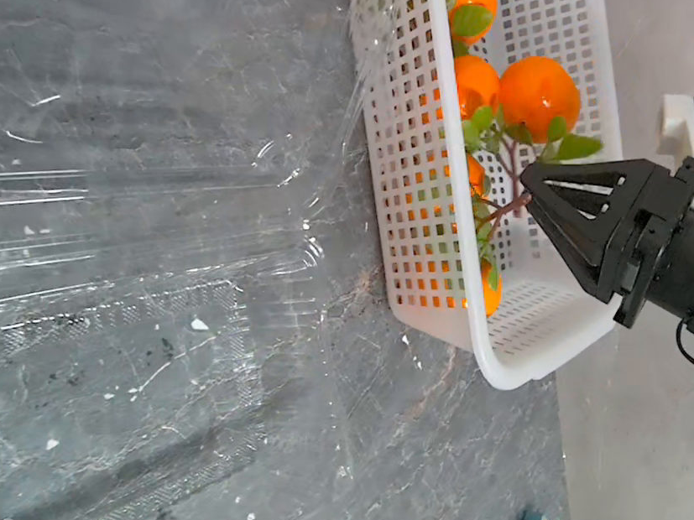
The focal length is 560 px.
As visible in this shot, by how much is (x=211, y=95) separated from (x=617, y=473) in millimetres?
571

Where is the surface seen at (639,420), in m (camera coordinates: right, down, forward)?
(0.327, 0.169, 0.582)

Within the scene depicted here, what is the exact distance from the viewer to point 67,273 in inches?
10.84

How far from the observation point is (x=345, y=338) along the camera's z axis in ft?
1.25

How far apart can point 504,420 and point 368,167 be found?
0.26 meters

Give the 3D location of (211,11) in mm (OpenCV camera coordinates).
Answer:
(-71, -129, 329)

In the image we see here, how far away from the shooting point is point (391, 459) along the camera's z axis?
40.1 centimetres

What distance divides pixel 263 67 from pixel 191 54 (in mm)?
44

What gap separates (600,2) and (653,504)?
0.50m

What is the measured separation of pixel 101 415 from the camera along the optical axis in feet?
0.92

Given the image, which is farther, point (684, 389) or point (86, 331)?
point (684, 389)

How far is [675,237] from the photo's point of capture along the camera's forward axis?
0.27 metres

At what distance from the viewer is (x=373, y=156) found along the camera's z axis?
1.302ft

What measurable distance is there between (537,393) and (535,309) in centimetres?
14.0

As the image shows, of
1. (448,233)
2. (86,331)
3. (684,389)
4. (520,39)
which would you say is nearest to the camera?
(86,331)

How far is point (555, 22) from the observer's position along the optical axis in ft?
1.58

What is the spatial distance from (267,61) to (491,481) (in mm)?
364

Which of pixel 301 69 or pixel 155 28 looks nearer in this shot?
pixel 155 28

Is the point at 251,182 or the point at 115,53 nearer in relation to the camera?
the point at 115,53

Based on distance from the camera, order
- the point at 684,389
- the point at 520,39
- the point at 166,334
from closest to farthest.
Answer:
1. the point at 166,334
2. the point at 520,39
3. the point at 684,389

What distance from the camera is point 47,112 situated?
0.27 meters

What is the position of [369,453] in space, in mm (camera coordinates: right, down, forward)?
(18, 122, 388)

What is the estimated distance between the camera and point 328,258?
0.37 metres
